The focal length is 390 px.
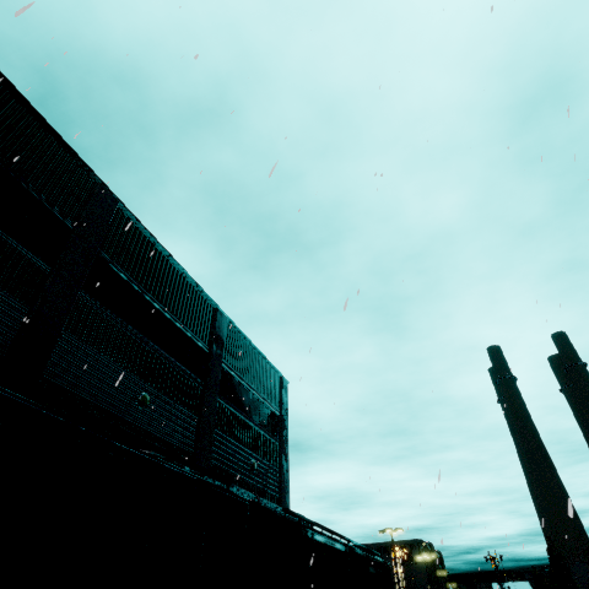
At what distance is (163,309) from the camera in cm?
1584

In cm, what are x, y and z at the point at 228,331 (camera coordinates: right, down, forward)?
(-332, 194, 2054)

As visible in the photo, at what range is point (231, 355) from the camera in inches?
794

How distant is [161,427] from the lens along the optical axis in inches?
554

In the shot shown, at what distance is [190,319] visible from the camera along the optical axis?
17479 millimetres

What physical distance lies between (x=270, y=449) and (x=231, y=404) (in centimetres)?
453

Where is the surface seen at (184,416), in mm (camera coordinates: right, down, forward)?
(-4166, 4698, 15427)

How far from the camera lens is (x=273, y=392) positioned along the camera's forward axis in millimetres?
23916

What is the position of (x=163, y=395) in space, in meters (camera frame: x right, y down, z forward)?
(-4.71, 3.69, 14.59)

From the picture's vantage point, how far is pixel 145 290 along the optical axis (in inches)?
593

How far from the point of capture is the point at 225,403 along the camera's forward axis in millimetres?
18451

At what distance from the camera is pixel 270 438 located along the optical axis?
22.0 meters

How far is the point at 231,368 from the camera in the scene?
19.8 metres
